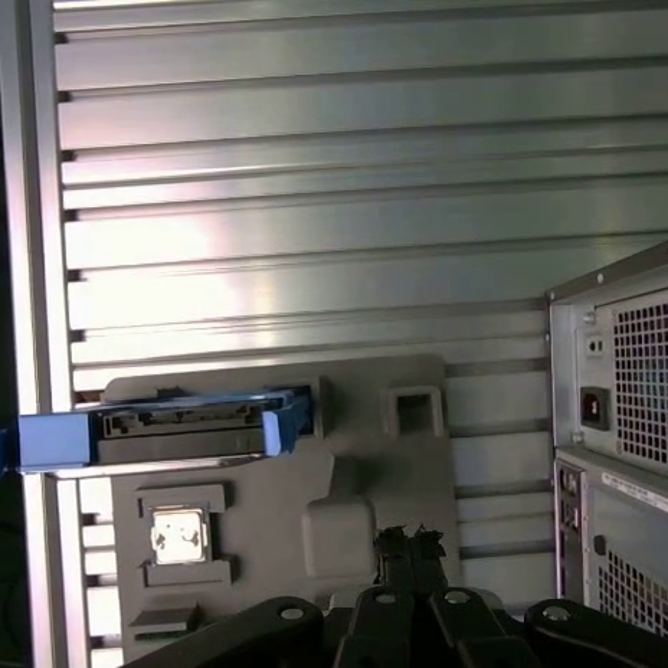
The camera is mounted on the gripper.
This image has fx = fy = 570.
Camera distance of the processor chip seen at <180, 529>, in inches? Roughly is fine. It's roughly 14 in from the lens.
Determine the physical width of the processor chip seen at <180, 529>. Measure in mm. Something like 34 mm.
